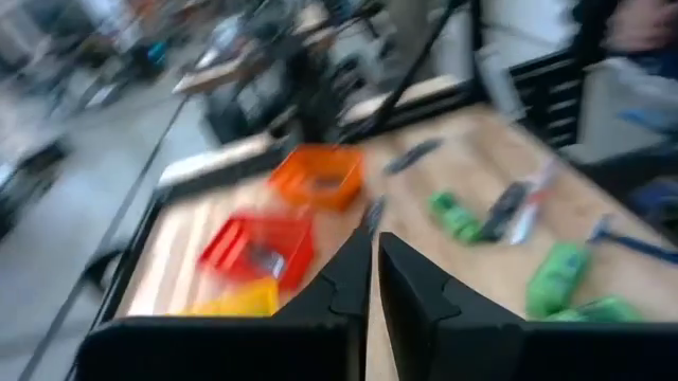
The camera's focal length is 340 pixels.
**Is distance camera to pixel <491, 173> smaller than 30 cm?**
nope

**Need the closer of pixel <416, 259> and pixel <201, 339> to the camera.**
pixel <201, 339>

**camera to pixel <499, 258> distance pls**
about 48.0 cm

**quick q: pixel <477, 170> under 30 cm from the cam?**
nope

